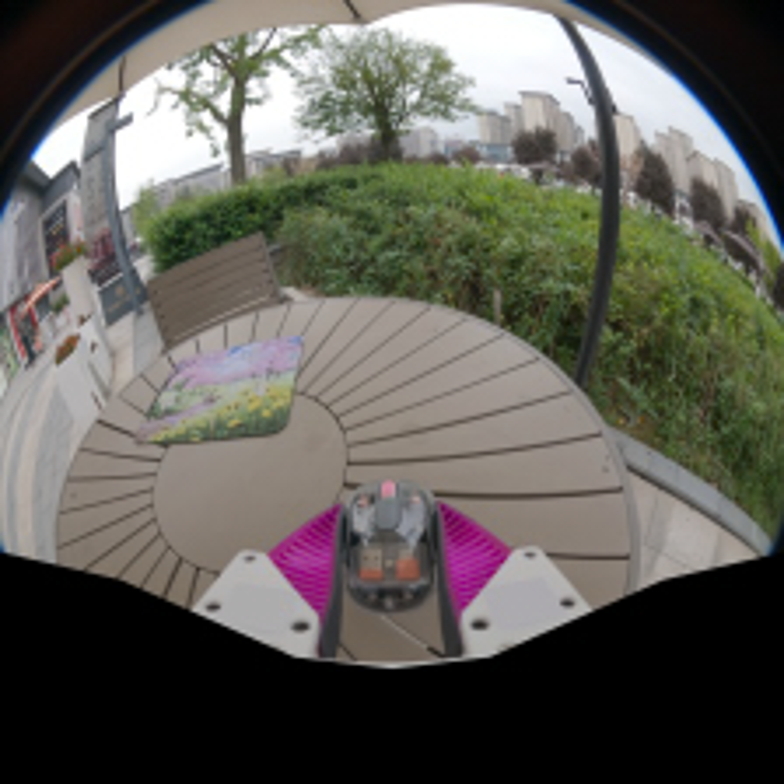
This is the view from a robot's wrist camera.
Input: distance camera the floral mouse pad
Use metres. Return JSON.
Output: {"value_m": 0.401}
